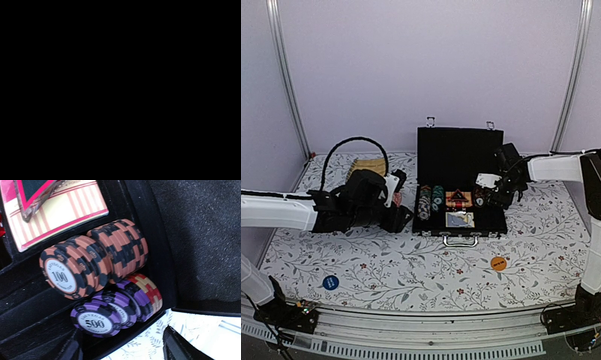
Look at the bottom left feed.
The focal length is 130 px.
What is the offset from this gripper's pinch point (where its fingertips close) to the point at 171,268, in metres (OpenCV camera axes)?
(0.040, -0.053, 0.006)

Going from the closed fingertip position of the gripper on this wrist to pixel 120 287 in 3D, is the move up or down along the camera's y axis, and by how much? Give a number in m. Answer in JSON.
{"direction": "up", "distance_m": 0.040}

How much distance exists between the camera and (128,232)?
74 millimetres

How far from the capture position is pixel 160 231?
3.44 inches

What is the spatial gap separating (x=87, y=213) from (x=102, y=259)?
0.112ft

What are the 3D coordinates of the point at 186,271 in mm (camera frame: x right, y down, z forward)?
(56, 2, 100)

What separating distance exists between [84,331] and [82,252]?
6.8 cm

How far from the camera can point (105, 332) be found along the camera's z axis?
0.091 metres

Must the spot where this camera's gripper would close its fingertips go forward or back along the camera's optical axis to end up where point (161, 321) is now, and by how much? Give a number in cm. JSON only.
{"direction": "forward", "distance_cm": 7.0}

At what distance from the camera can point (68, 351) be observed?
6.6 cm

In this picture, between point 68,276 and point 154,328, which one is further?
point 154,328

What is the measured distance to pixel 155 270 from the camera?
0.095 m

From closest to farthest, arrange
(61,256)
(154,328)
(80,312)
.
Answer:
(61,256), (80,312), (154,328)

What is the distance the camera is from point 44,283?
86mm

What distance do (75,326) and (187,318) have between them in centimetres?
19.2

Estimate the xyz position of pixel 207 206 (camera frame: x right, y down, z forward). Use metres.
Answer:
(0.059, -0.043, 0.067)

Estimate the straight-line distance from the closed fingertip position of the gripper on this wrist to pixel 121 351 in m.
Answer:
0.070

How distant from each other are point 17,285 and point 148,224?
0.352ft

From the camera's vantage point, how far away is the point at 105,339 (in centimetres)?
9.9

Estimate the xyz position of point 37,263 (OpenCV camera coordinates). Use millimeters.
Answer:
(-60, -4, 78)

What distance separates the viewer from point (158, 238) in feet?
0.289

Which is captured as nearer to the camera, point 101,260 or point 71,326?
point 101,260

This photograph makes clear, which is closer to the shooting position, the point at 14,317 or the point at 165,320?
the point at 14,317

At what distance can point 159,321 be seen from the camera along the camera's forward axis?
16.2 centimetres

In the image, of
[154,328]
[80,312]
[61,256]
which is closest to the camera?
[61,256]

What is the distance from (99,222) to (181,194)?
62 mm

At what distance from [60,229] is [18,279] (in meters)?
0.051
